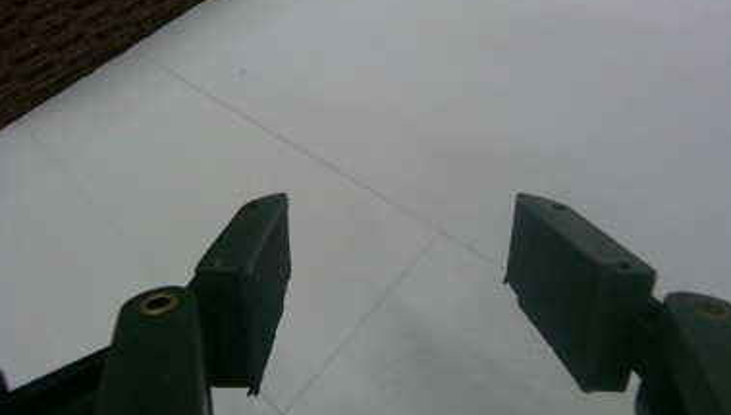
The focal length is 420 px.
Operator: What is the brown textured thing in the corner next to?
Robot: It is next to the pale, smooth surface with thin lines on it.
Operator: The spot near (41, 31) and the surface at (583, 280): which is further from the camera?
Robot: the spot near (41, 31)
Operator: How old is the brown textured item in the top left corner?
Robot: The photo doesn't show its age, so I can't tell.
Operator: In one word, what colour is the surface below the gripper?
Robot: White
